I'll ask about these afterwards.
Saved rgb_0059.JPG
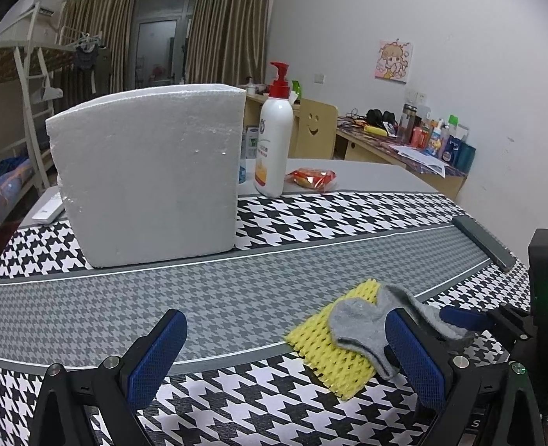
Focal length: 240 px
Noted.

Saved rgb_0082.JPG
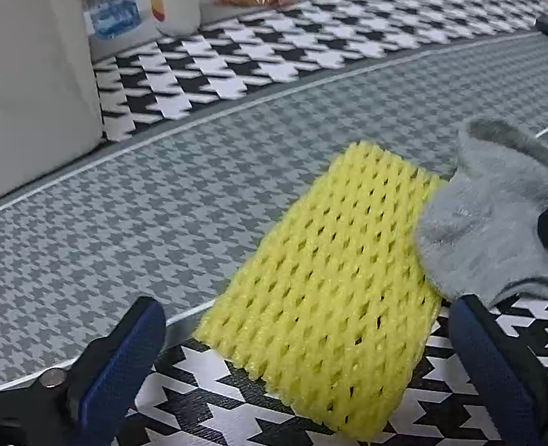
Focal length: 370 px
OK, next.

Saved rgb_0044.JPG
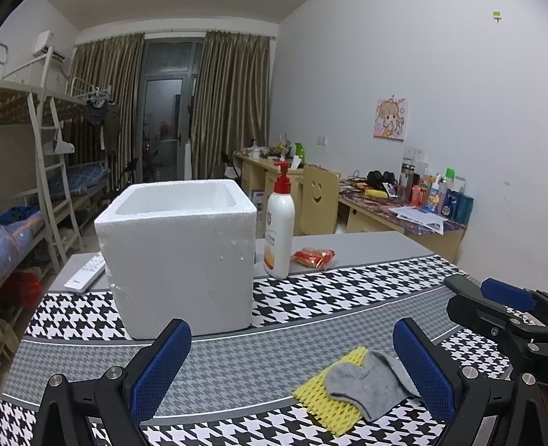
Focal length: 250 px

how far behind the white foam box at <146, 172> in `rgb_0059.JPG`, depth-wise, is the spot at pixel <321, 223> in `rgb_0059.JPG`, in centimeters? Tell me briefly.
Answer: The spot at pixel <321, 223> in `rgb_0059.JPG` sits 14.7 cm further back.
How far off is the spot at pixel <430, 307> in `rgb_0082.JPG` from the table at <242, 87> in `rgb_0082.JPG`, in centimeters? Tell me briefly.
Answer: About 16.6 cm.
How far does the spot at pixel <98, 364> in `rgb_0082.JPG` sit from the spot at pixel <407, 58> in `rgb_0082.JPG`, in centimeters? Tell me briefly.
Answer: Around 25.6 cm, point to point.
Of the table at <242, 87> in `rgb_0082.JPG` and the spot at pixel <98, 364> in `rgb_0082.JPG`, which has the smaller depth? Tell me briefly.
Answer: The spot at pixel <98, 364> in `rgb_0082.JPG` is the nearer one.
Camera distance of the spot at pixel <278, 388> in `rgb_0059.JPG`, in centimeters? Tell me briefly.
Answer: Estimated at 13.7 cm.
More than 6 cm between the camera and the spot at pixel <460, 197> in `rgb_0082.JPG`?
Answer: yes
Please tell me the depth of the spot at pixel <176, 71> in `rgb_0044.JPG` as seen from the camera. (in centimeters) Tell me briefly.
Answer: About 310.4 cm from the camera.
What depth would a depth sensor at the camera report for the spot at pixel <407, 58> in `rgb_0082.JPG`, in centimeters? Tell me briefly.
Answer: Depth: 23.4 cm.
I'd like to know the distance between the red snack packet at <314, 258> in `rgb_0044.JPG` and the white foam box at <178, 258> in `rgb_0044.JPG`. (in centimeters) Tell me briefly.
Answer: About 29.0 cm apart.
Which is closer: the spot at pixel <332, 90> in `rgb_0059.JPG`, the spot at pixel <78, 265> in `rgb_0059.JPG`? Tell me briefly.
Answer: The spot at pixel <78, 265> in `rgb_0059.JPG` is the nearer one.
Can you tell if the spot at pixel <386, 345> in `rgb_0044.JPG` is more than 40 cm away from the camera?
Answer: no
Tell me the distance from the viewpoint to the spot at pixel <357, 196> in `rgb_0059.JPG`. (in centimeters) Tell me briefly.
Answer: The spot at pixel <357, 196> in `rgb_0059.JPG` sits about 40.6 cm away.
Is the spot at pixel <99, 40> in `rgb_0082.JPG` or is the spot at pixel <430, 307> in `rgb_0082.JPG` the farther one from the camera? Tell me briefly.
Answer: The spot at pixel <99, 40> in `rgb_0082.JPG` is further away.
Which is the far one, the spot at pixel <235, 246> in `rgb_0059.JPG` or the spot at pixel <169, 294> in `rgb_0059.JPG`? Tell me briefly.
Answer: The spot at pixel <235, 246> in `rgb_0059.JPG`, by depth.
